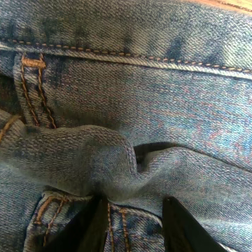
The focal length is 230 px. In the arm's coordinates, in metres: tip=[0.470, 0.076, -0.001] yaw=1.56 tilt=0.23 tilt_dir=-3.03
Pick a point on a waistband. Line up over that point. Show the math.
Waistband: pixel (192, 66)
Spot straight below the gripper: (134, 207)
Error right in the image ≈ 0.020 m
Error up in the image ≈ 0.056 m
Image right, in the arm's axes = (cos(yaw), sin(yaw)) = (cos(1.56), sin(1.56)) = (0.011, 1.000)
Image up, in the arm's axes = (-sin(yaw), cos(yaw)) = (-1.000, 0.011)
Move = error right × image right + error up × image up = 0.020 × (0.011, 1.000) + 0.056 × (-1.000, 0.011) = (-0.056, 0.021) m
New position = tip + move = (0.470, 0.076) + (-0.056, 0.021) = (0.414, 0.097) m
Length of the move = √((-0.056)² + 0.021²) = 0.060 m
Already lined up (within 0.02 m)? 0.060 ≥ 0.02, so no
